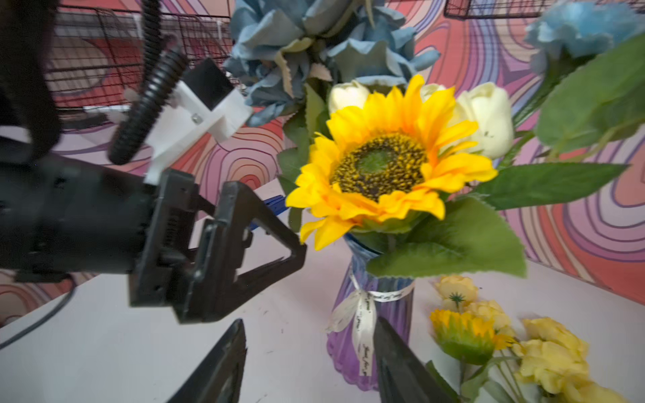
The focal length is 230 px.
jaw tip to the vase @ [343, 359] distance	21.2cm
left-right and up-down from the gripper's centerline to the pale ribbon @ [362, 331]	4.2cm right, 9.0cm down
